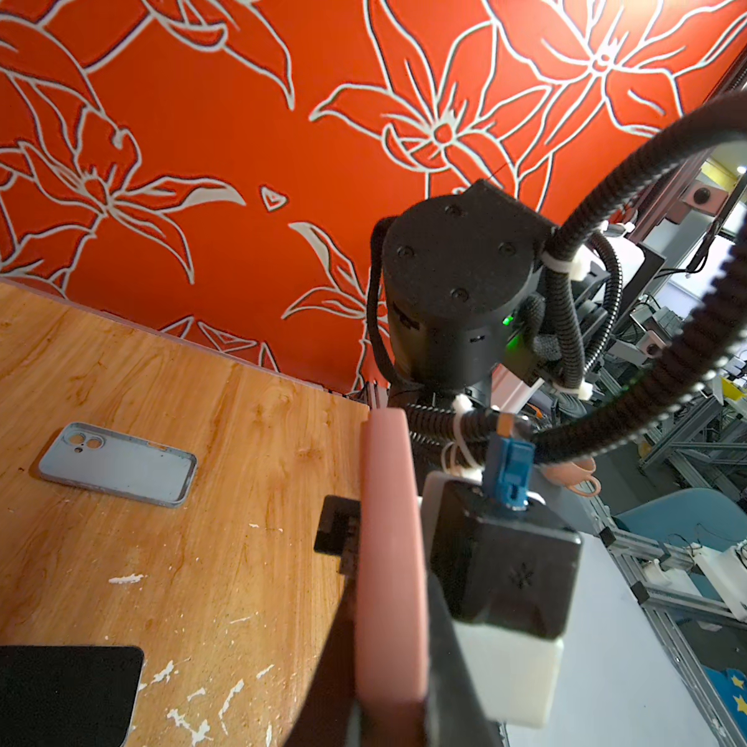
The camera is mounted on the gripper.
**Question:** How wide is the empty grey-blue case from the gripper's point of view (cm)?
**Answer:** 7.1 cm

**Question:** If I'm looking through this camera, how far away is the empty grey-blue case (cm)?
**Answer:** 48.7 cm

**Question:** What is the distance between the camera and the flat black rounded slab (cm)?
**Answer:** 31.1 cm

